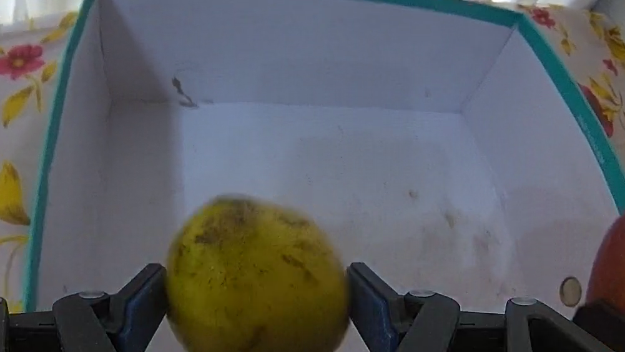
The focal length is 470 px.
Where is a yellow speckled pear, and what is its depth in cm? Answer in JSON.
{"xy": [256, 287], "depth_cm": 11.3}
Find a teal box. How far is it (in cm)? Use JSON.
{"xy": [66, 97], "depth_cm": 19.7}
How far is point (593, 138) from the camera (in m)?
0.224
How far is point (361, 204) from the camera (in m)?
0.300
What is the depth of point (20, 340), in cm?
8.4
